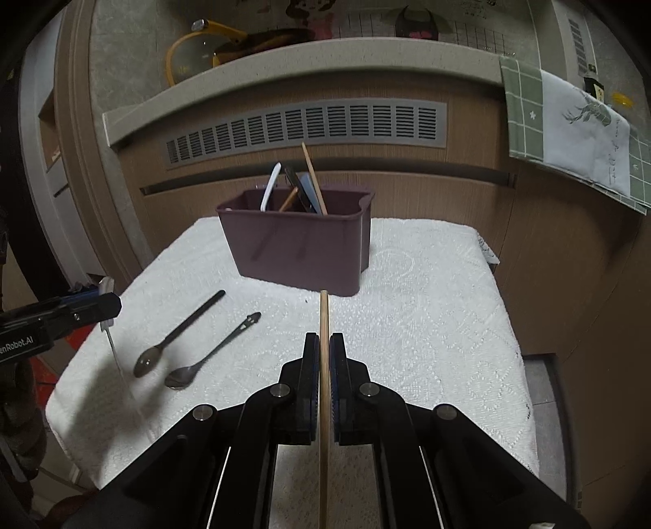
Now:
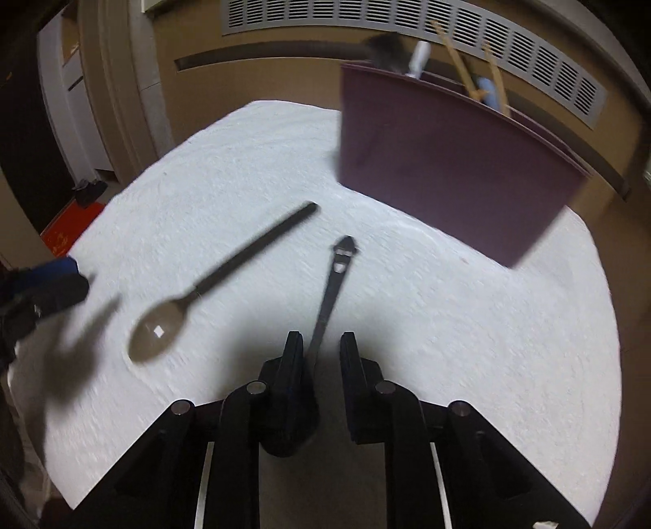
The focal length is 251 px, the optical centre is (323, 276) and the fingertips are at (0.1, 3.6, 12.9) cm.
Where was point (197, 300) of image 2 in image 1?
[166, 345]
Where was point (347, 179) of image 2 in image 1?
[241, 271]
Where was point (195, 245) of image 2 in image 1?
[165, 321]
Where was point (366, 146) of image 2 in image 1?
[256, 248]
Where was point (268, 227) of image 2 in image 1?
[199, 307]
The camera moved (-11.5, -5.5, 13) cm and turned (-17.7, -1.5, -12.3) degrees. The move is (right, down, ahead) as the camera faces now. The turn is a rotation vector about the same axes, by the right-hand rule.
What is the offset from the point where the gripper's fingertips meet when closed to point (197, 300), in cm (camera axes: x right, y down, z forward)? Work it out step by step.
In image 1: (166, 345)
Lens distortion: too large to triangulate
Estimated depth ≈ 14.5 cm
Right of the camera ≈ -8.1 cm
Down from the camera ≈ 1.5 cm
Offset = (right, down, depth) - fingertips = (-8.1, 1.5, 14.5) - (0.1, 3.6, 12.9) = (-8.2, -2.1, 1.6) cm
Between the fingers? no
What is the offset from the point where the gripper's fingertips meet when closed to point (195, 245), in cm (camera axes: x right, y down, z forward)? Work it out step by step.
In image 1: (165, 321)
Lens distortion: too large to triangulate
Estimated depth ≈ 16.9 cm
Right of the camera ≈ -9.6 cm
Down from the camera ≈ -2.3 cm
Offset = (right, down, depth) - fingertips = (-9.6, -2.3, 16.9) - (0.1, 3.6, 12.9) = (-9.7, -5.9, 4.0) cm
Between the fingers? no
